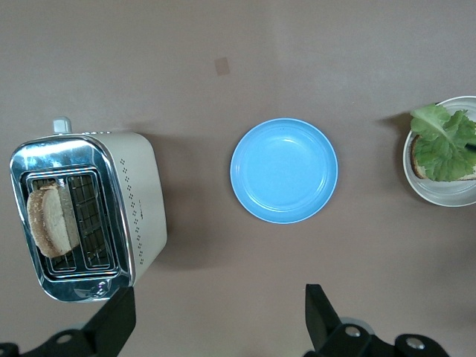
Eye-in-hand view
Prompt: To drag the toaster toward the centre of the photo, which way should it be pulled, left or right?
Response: Right

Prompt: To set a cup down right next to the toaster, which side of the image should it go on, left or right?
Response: Left

